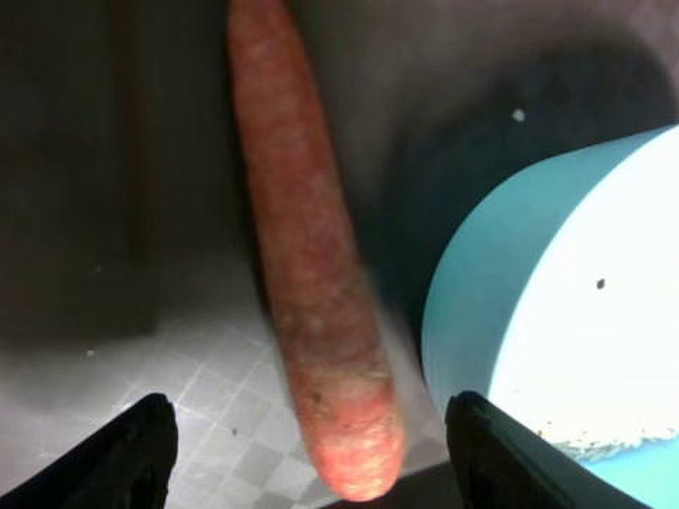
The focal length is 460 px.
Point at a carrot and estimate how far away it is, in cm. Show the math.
Position in the image: (318, 290)
Opposite edges: (262, 259), (352, 236)
Size in the image = √((352 - 262)² + (259 - 236)²) = 93 px
Actual size ≈ 2.1 cm
Depth = focal length × actual size / size in the image = 460 × 2.1 / 93 = 10.4 cm
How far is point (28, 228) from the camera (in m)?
0.102
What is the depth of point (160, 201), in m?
0.109
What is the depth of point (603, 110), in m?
0.141
